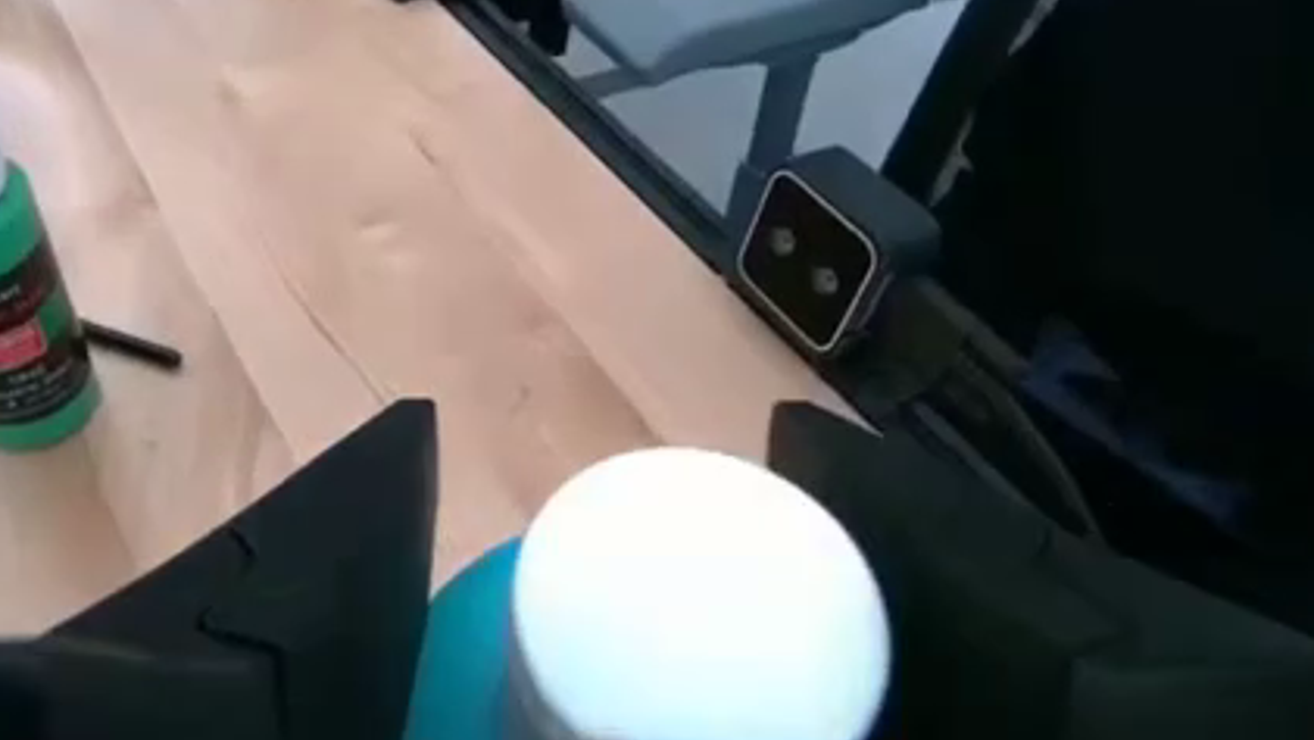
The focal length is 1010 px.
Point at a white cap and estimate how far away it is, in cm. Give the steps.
Pixel: (697, 616)
Opposite edges: (510, 638), (891, 638)
Size in pixels = 891 - 510 = 381 px
Physical size ≈ 2.6 cm
Distance from the camera = focal length × physical size / size in pixels = 1010 × 2.6 / 381 = 6.9 cm
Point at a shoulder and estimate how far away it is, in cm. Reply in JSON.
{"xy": [451, 641], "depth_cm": 9.6}
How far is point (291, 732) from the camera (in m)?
0.06
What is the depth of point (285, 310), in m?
0.31
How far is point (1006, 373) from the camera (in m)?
0.27
